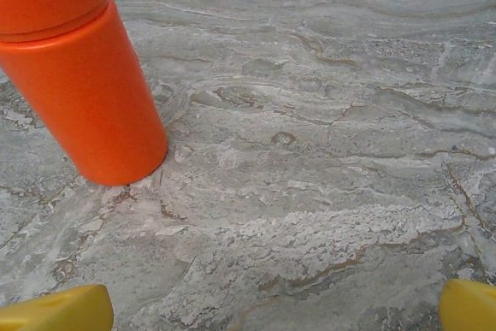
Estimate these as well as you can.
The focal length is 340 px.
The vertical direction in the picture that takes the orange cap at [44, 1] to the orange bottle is down.
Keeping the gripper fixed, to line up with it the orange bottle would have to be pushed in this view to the right.
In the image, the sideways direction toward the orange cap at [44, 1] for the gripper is left.
